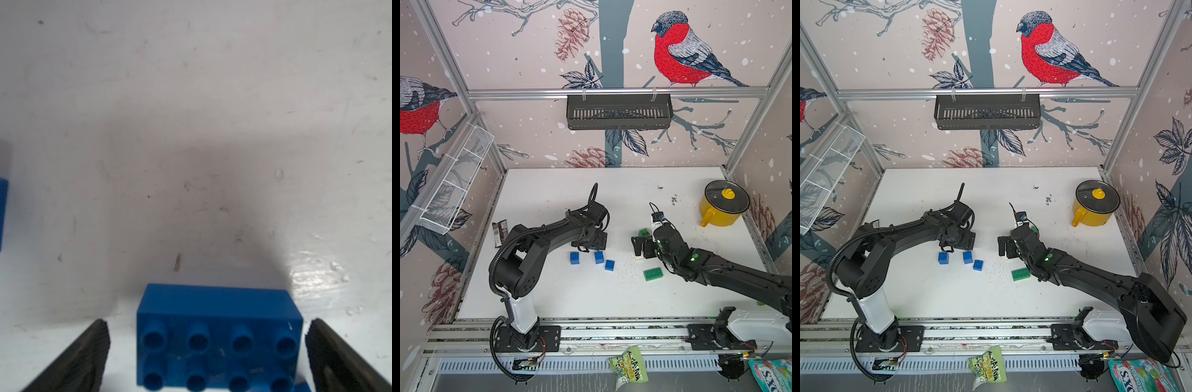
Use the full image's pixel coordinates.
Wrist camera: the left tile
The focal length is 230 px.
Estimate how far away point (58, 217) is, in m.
0.098
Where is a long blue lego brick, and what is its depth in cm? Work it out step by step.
Pixel: (218, 340)
Endpoints: (136, 337), (300, 342)
Apparent size = sqrt((300 - 136)^2 + (342 - 337)^2) = 164 px
Physical size: about 6.0 cm
Distance from the camera = focal length * physical size / apparent size = 230 * 6.0 / 164 = 8.4 cm
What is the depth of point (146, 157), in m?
0.093
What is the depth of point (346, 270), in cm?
10.4
